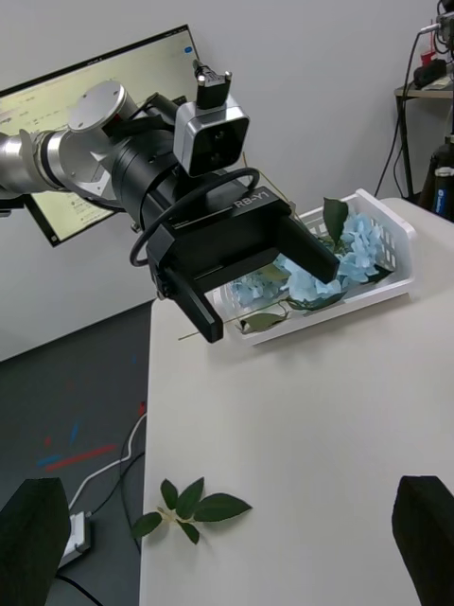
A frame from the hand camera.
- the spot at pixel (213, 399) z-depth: 654 millimeters
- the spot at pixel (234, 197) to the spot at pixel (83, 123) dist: 164 millimeters
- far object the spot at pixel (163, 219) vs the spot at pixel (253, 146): The spot at pixel (253, 146)
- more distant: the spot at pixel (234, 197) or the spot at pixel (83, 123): The spot at pixel (83, 123)
